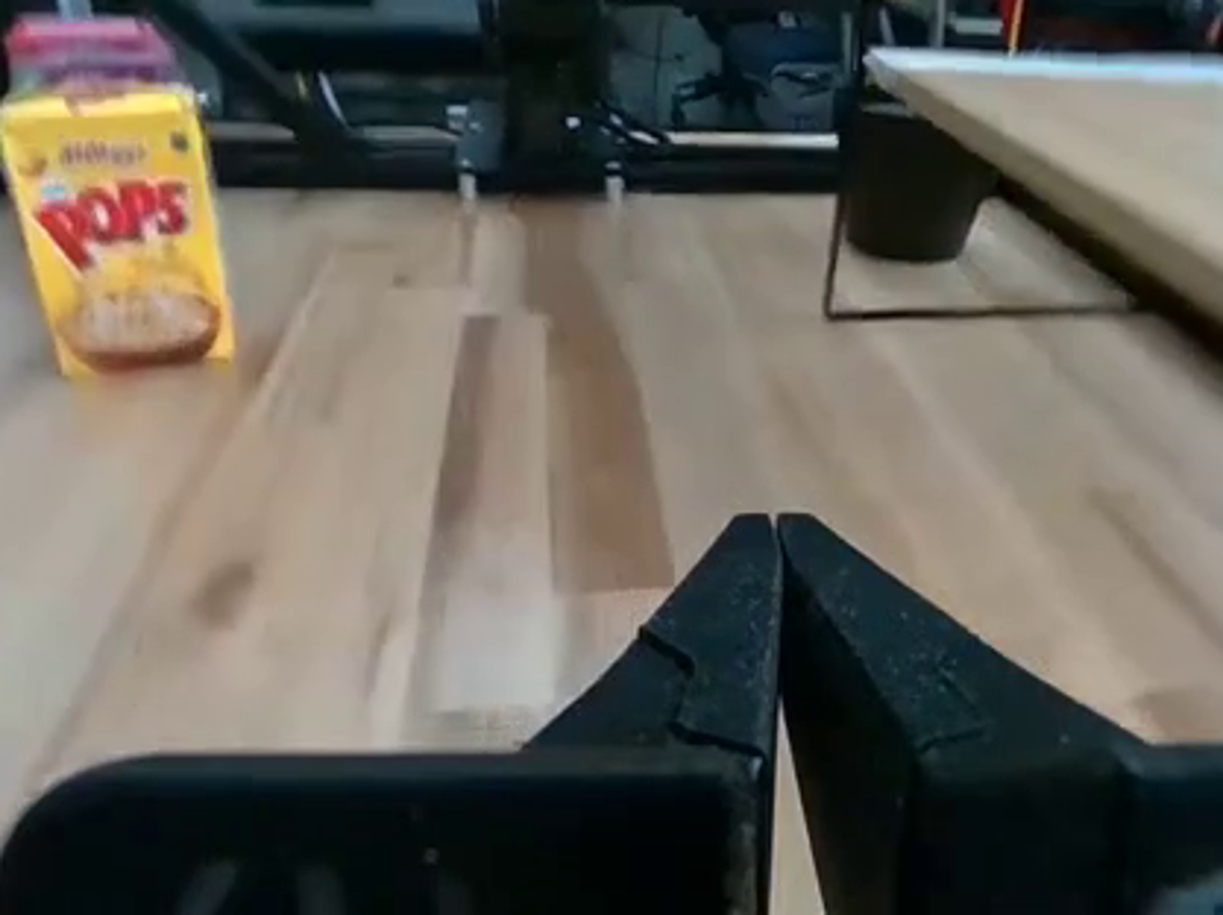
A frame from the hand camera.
If you measured the yellow box seen at x=104, y=151 with a tape, what would you get along its longest side? Use a full sentence.
Answer: The longest measurement of the yellow box seen at x=104, y=151 is around 12.3 cm.
Report the depth value at the yellow box seen at x=104, y=151. Use a full sentence.
Answer: The depth of the yellow box seen at x=104, y=151 is 39.7 cm.
